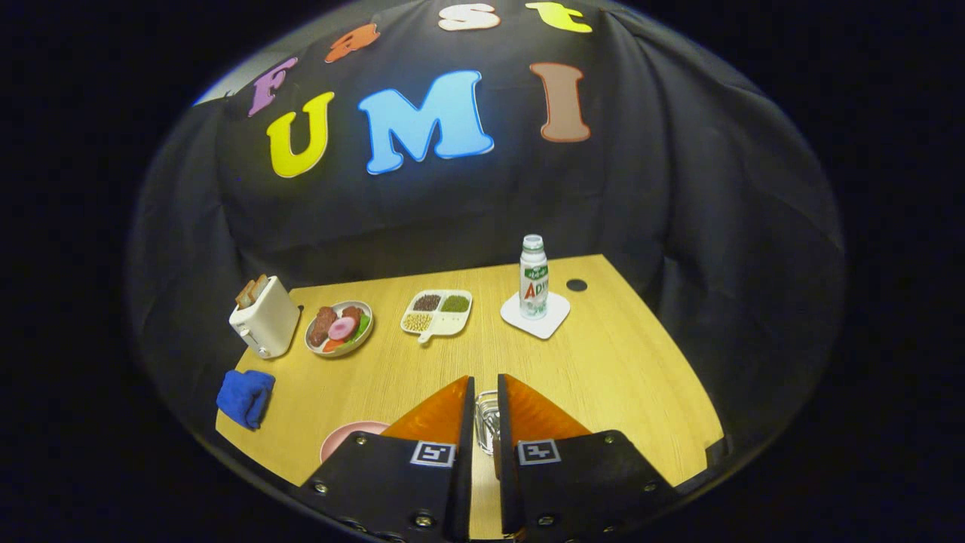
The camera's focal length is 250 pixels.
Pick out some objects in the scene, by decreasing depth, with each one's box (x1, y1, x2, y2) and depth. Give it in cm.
1. white divided plate: [501, 292, 571, 339], 53.7 cm
2. white divided plate: [400, 290, 473, 344], 53.2 cm
3. bowl of food: [304, 300, 374, 357], 50.5 cm
4. white bottle: [519, 235, 549, 320], 48.3 cm
5. colorful foam letter: [358, 71, 495, 175], 47.1 cm
6. pink plate: [320, 421, 389, 463], 25.7 cm

